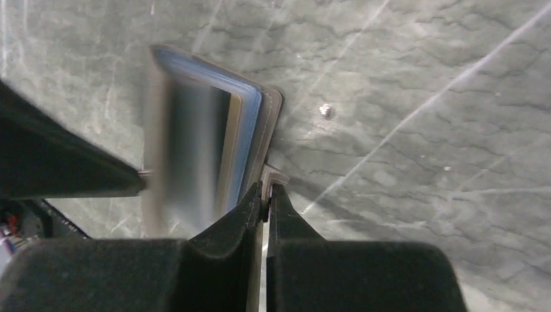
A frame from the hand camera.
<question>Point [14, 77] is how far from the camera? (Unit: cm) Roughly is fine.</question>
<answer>27 cm</answer>
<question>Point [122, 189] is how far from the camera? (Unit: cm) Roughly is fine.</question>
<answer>15 cm</answer>
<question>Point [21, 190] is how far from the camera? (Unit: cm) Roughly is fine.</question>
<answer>15 cm</answer>
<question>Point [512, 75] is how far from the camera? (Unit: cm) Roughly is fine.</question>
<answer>10 cm</answer>
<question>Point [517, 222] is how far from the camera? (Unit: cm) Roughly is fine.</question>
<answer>11 cm</answer>
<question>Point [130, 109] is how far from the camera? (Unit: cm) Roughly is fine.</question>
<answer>20 cm</answer>
